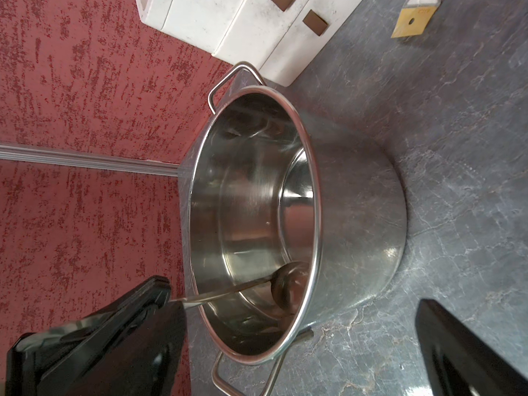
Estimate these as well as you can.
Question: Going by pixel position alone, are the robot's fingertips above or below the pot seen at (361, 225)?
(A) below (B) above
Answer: A

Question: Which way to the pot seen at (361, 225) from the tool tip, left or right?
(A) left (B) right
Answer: B

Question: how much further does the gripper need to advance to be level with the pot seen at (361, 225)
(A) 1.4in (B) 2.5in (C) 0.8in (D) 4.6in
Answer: D

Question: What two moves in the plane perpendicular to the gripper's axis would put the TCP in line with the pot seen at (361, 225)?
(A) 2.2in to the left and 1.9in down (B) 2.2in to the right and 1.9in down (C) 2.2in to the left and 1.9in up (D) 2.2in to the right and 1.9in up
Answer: B

